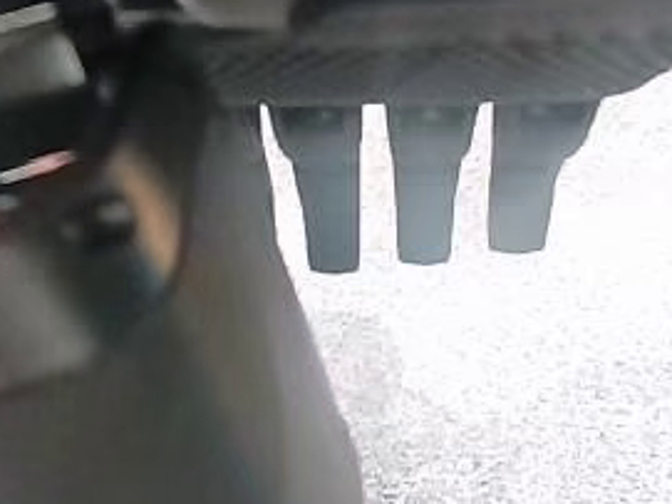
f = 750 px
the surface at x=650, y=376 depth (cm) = 57
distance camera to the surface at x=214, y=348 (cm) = 6
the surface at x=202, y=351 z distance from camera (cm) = 6
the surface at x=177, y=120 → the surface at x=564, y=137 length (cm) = 6
